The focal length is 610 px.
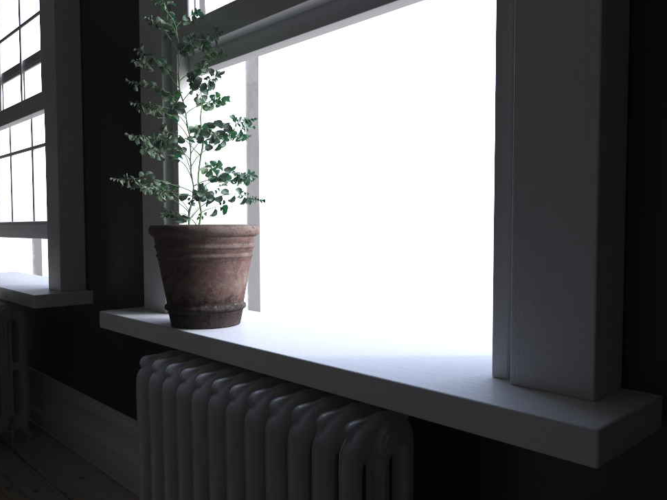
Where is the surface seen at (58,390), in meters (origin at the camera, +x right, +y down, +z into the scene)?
(-1.62, 0.83, 3.56)

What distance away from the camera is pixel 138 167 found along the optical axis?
110 inches

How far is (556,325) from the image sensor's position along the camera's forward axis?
1.22 metres

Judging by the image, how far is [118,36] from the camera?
114 inches

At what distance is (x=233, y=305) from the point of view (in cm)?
203

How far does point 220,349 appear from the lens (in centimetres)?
181

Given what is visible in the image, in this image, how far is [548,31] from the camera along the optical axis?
3.98ft

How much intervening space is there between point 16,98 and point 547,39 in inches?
139

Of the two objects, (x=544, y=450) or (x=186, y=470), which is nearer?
(x=544, y=450)

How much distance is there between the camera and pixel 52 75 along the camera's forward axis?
315 centimetres

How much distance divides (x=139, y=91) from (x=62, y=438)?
2.06m

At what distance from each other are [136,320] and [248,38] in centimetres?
107

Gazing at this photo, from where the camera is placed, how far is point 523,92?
1257mm

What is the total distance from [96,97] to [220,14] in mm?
1303

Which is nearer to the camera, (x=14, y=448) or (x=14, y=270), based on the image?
(x=14, y=448)

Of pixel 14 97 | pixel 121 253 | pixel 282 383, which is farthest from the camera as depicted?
pixel 14 97

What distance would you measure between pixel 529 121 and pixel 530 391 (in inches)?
21.6

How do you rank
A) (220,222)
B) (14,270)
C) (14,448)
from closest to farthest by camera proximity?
1. (220,222)
2. (14,448)
3. (14,270)

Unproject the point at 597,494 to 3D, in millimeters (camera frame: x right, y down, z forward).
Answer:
(567, 524, 1308)

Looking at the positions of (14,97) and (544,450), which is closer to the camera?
(544,450)

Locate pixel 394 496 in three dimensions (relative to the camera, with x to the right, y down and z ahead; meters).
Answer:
(0.15, 0.59, 1.46)

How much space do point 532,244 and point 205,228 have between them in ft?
3.45

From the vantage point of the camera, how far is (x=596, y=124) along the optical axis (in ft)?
3.78
